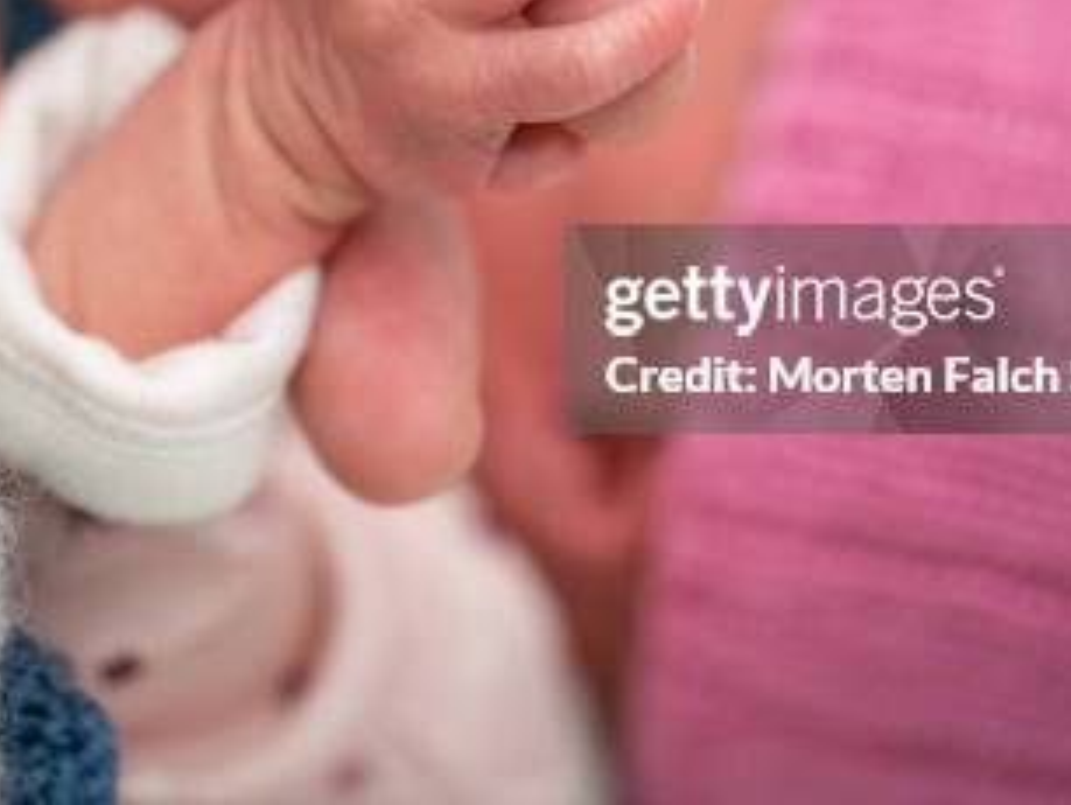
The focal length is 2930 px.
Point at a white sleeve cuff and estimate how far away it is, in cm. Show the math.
Pixel: (71, 372)
Opposite edges: (19, 61), (173, 519)
Size in pixels = √((173 - 19)² + (519 - 61)²) = 483 px
Real size ≈ 5.0 cm
Depth = focal length × real size / size in pixels = 2930 × 5.0 / 483 = 30.3 cm
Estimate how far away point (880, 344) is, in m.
0.34
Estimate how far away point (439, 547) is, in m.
0.40
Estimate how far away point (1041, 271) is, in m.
0.36
